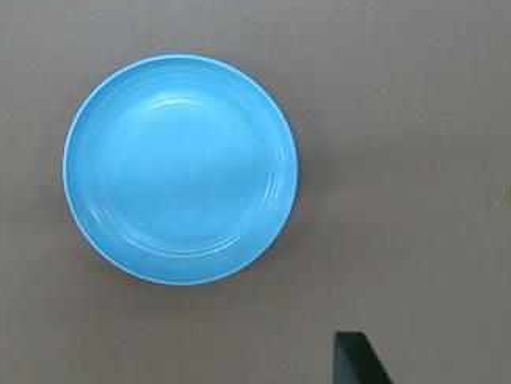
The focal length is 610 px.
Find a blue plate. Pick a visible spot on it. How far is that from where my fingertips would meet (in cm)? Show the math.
Where the fingertips would meet: at (156, 346), depth ≈ 16.4 cm
Blue plate: at (181, 157), depth ≈ 53.0 cm
Forward = object depth - fingertip depth = 53.0 - 16.4 = 36.6 cm
Right of the fingertips ≈ -0.1 cm
Down from the fingertips ≈ -2.7 cm
Straight-line distance = √(forward² + right² + down²) = √(36.6² + (-0.1)² + (-2.7)²) = 36.7 cm
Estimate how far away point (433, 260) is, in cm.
53.9
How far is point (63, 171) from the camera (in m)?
0.51
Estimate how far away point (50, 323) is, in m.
0.55
